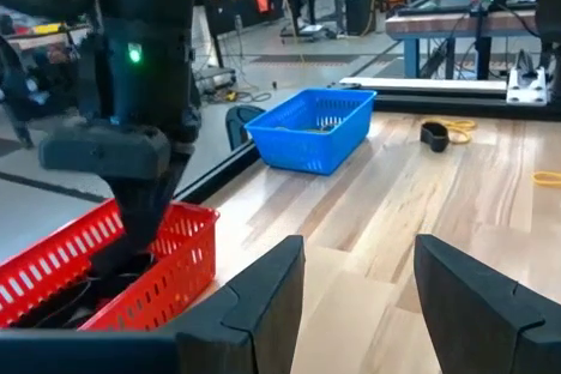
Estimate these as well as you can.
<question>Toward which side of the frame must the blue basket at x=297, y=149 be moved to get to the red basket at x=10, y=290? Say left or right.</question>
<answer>left</answer>
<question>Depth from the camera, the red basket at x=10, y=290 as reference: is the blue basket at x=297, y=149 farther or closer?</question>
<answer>farther</answer>
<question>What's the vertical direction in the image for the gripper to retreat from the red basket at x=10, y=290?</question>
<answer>up</answer>
